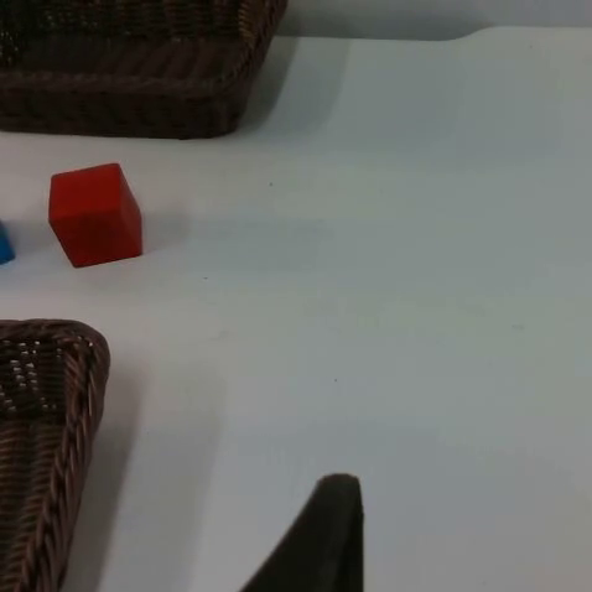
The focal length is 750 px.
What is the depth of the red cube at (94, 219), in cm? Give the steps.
Real size ≈ 6.7 cm
Edges: (85, 168), (103, 262)
Apparent size = √((103 − 85)² + (262 − 168)²) = 96 px
Depth = focal length × real size ÷ apparent size = 750 × 6.7 ÷ 96 = 52.3 cm
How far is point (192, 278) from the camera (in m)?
0.537
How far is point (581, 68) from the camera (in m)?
0.678
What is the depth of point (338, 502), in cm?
10.4
